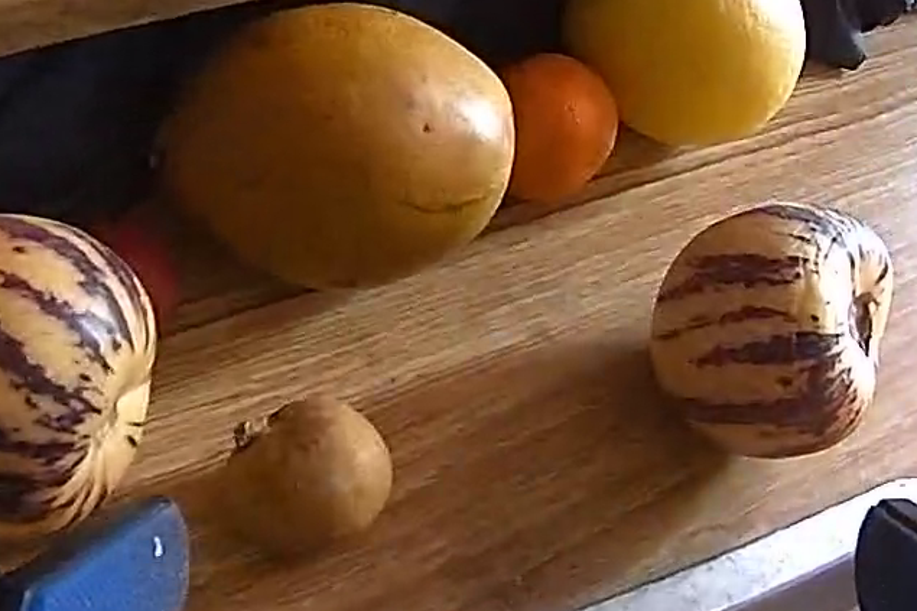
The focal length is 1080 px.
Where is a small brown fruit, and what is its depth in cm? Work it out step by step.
Position in the image: (312, 475)
Opposite edges: (272, 414), (335, 542)
Size in the image = sqrt((335 - 272)^2 + (542 - 414)^2) = 143 px
Actual size ≈ 2.5 cm
Distance from the camera = focal length * actual size / size in the image = 1080 * 2.5 / 143 = 18.9 cm
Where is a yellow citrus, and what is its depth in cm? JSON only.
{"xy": [688, 35], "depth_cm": 23.7}
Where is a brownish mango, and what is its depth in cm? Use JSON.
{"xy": [341, 143], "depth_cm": 18.9}
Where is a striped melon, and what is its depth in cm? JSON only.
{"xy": [5, 374], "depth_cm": 14.0}
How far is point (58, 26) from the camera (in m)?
0.165
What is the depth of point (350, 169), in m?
0.190
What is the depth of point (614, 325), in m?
0.235
